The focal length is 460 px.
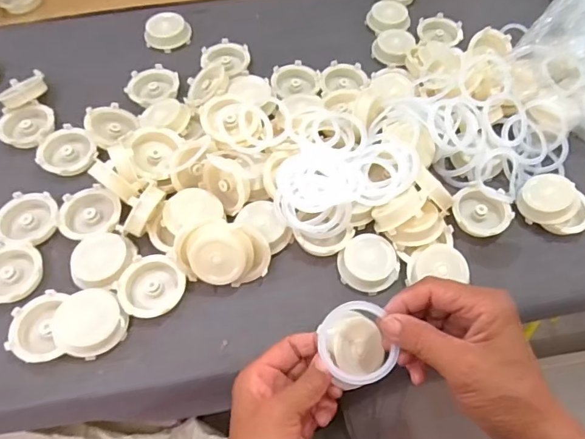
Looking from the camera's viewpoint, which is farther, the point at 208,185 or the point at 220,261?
the point at 208,185

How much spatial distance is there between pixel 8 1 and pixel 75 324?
0.483 metres

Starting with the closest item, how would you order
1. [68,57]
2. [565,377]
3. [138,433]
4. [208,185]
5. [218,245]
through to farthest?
[218,245]
[208,185]
[138,433]
[68,57]
[565,377]

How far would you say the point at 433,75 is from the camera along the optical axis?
52.5 cm

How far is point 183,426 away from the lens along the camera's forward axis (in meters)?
0.553

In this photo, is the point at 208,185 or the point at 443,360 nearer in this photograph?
the point at 443,360

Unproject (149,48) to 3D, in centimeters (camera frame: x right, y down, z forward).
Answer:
(-18.1, -22.0, 61.0)

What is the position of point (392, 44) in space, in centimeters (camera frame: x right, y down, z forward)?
(12.7, -22.1, 57.8)

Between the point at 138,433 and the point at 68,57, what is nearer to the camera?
the point at 138,433

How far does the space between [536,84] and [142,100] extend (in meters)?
0.453

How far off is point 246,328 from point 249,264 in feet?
0.185

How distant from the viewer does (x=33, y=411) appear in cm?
40.6

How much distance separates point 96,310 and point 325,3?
0.505 meters

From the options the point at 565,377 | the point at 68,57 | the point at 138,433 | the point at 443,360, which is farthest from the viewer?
the point at 565,377

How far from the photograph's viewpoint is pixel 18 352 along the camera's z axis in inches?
15.82

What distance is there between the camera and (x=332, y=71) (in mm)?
558

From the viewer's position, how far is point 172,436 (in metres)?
0.545

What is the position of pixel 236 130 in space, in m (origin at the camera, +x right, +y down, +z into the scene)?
(-0.057, -0.093, 0.487)

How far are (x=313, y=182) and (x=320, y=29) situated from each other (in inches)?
11.58

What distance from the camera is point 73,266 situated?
0.436 meters

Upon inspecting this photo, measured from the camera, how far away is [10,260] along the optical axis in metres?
0.459

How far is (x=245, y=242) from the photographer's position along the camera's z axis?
41.5 cm
